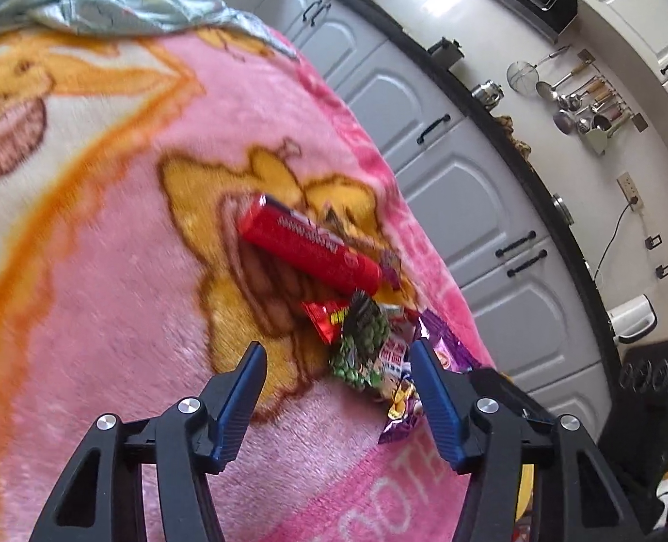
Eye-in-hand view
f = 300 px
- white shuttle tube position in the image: No white shuttle tube in this image.
- the green pea packet located at <359, 350> depth (from camera) (centimeters): 16.6
- red tube (x, y): <309, 249>
